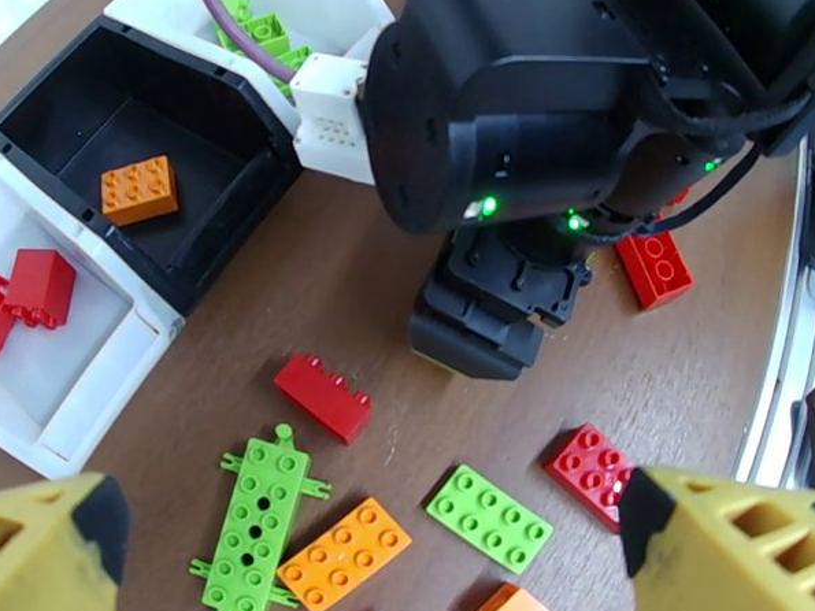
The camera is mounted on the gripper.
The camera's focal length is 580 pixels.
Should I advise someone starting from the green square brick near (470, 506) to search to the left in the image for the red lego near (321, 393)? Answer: yes
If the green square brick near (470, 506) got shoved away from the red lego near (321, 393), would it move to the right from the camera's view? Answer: yes
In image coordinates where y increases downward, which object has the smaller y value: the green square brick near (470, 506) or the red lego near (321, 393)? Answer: the red lego
